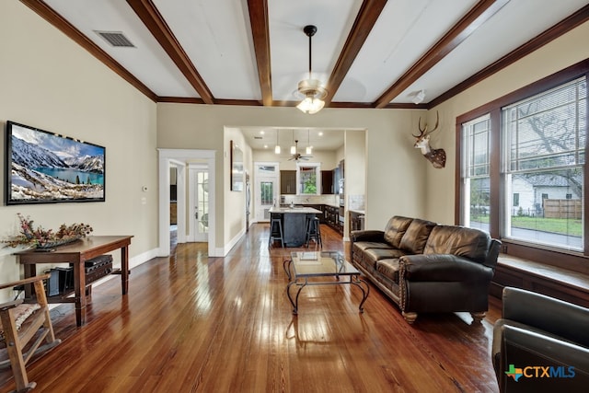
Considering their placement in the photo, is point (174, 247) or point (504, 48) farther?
point (174, 247)

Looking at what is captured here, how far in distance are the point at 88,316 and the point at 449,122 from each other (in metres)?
6.04

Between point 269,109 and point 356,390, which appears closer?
point 356,390

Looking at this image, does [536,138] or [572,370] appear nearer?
[572,370]

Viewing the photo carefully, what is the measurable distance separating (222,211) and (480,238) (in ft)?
13.7

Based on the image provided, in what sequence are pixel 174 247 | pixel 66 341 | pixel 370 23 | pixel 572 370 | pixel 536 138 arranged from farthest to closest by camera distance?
pixel 174 247 > pixel 536 138 > pixel 370 23 > pixel 66 341 > pixel 572 370

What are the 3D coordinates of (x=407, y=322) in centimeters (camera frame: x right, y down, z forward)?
(113, 126, 256)

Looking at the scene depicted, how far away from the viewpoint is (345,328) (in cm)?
244

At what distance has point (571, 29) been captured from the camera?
2699mm

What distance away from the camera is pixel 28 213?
2500 mm

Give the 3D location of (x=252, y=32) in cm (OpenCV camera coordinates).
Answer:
(-46, -182, 283)

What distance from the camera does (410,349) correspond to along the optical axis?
6.95 feet

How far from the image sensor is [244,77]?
412 cm

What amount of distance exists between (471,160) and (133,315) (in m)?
5.28

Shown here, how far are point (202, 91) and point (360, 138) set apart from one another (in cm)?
441

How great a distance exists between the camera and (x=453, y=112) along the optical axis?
463 cm

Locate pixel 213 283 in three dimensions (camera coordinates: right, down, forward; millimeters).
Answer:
(-1160, 1233, 3637)

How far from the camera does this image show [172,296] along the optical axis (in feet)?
10.4

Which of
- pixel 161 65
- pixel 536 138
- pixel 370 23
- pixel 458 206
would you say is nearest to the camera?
pixel 370 23

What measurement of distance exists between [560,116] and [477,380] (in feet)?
9.96

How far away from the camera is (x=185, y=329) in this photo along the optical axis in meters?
2.42

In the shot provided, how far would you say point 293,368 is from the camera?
1867mm

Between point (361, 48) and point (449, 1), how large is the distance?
99cm
